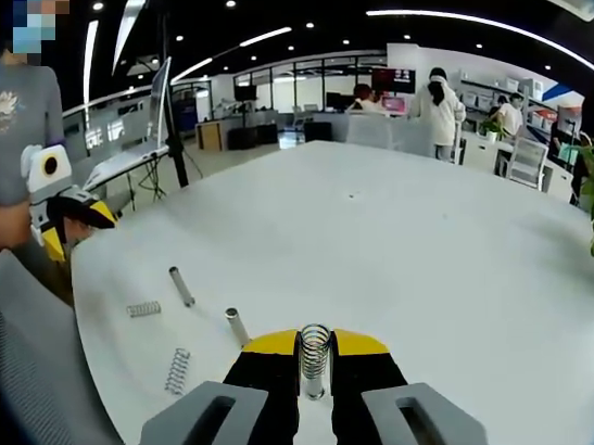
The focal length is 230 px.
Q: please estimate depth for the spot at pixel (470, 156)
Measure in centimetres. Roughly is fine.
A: 191 cm
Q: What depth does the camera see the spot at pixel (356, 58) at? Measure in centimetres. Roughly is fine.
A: 436 cm
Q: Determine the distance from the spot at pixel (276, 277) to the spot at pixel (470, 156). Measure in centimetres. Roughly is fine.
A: 263 cm
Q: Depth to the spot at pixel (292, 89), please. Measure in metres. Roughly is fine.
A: 4.99 m
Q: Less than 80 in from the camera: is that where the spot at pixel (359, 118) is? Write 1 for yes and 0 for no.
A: 1
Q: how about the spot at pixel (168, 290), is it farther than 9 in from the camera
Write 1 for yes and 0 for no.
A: 1
